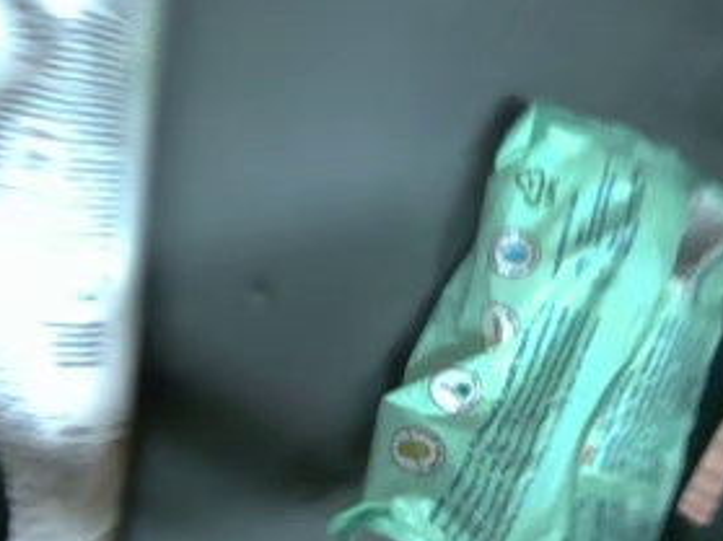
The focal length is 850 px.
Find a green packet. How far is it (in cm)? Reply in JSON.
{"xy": [532, 423], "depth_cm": 18.6}
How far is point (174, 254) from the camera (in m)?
0.217
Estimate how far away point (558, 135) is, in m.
0.192
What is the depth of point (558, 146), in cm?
19.1
